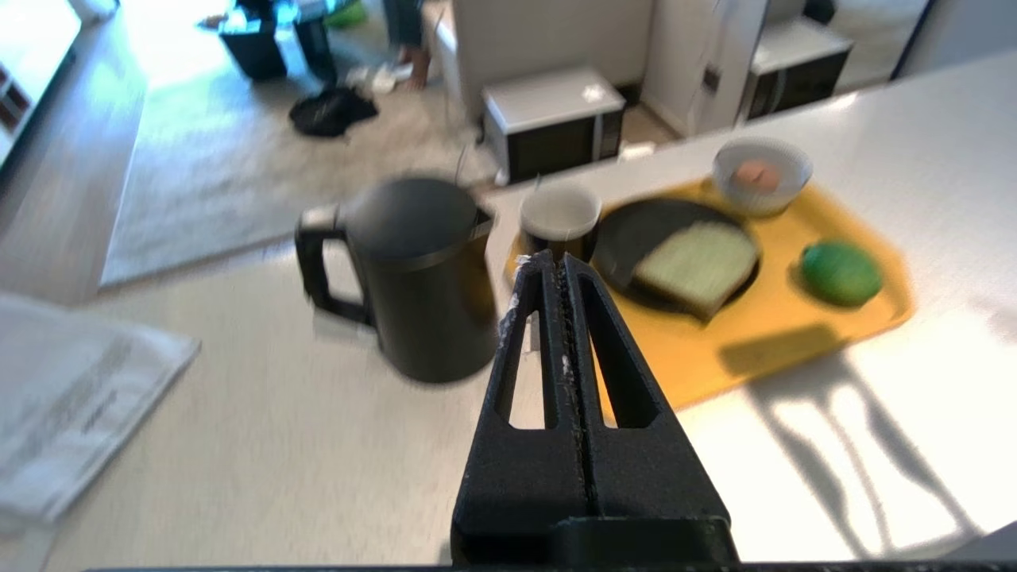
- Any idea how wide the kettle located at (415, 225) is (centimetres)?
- Around 17.8 centimetres
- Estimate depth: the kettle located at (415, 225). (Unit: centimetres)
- Around 43.9 centimetres
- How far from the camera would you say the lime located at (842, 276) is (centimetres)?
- Around 55.5 centimetres
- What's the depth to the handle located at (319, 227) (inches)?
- Around 17.6 inches
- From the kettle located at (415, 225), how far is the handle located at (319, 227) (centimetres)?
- Around 8.5 centimetres
